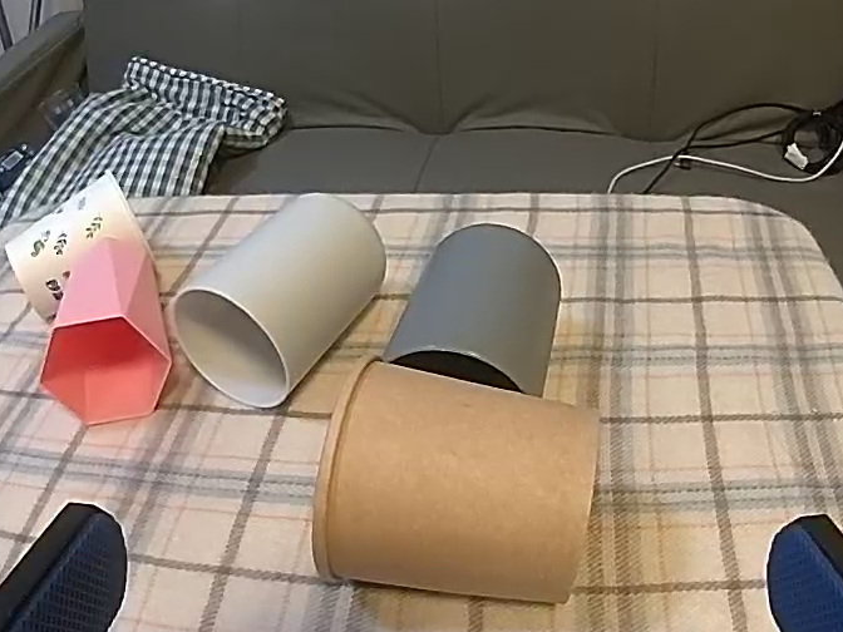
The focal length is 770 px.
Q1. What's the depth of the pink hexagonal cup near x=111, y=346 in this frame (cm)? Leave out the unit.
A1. 34.8

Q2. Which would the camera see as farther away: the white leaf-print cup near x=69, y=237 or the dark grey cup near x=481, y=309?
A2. white leaf-print cup

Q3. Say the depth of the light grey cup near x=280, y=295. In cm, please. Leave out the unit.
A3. 34.1

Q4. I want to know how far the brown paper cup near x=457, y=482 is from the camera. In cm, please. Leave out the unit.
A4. 23.8

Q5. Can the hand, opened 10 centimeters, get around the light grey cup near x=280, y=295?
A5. Yes.

